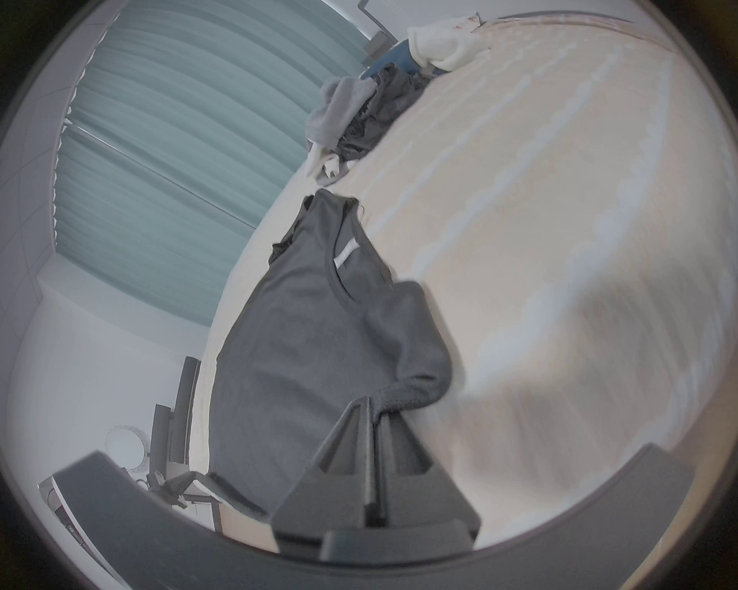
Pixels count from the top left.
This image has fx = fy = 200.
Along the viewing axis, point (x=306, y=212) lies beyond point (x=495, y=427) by 10.6 in.
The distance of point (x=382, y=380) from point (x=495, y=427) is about 2.5 in.
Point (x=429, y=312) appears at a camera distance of 4.3 in.
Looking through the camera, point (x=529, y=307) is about 3.0 in away.
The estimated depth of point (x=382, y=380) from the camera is 4.3 in.
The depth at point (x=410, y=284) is 4.7 in.
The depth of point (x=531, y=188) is 3.6 in.
